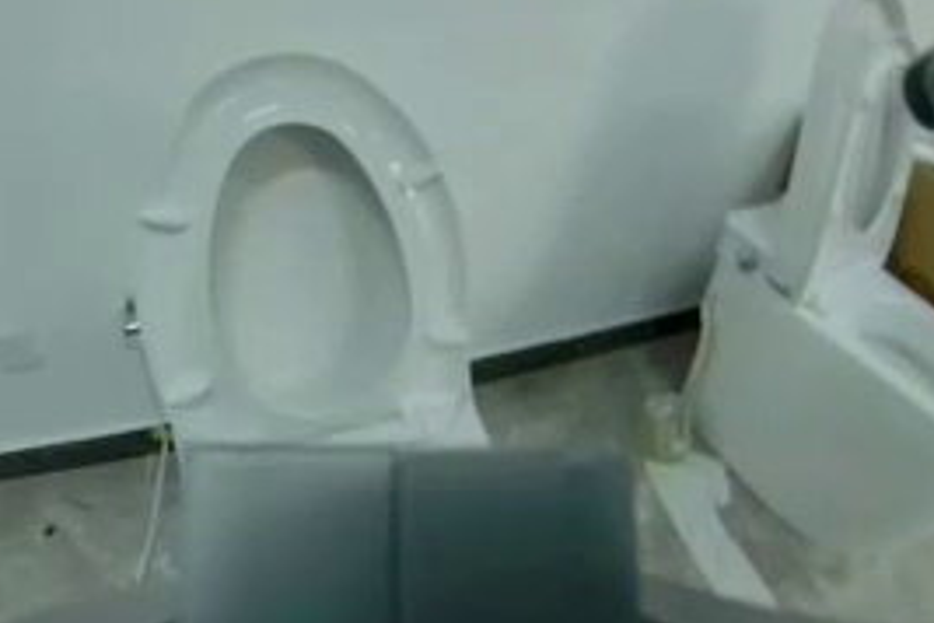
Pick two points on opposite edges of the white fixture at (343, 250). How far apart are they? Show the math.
Real size ≈ 31.6 cm
Endpoints: (141, 250), (460, 250)
Apparent size = 460 - 141 = 319 px
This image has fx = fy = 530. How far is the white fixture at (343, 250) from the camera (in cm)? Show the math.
Distance from the camera = focal length * real size / apparent size = 530 * 31.6 / 319 = 52.5 cm
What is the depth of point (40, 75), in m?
0.61
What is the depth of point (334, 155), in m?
0.50
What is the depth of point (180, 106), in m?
0.70
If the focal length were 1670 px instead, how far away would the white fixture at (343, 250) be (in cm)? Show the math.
Distance from the camera = focal length * real size / apparent size = 1670 * 31.6 / 319 = 165.4 cm
